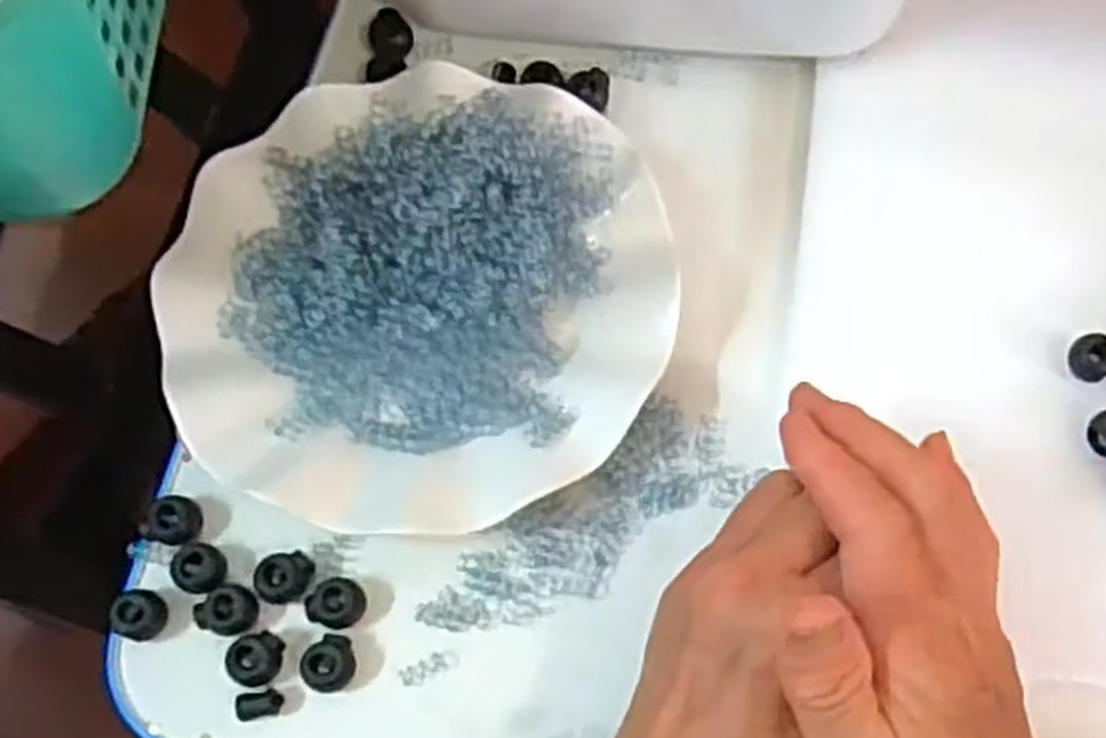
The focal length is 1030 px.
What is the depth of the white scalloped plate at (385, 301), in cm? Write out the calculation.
Edges: (151, 298), (681, 298)
Actual size ≈ 19.5 cm
Size in the image = 681 − 151 = 530 px
Distance from the camera = focal length × actual size ÷ size in the image = 1030 × 19.5 ÷ 530 = 37.9 cm
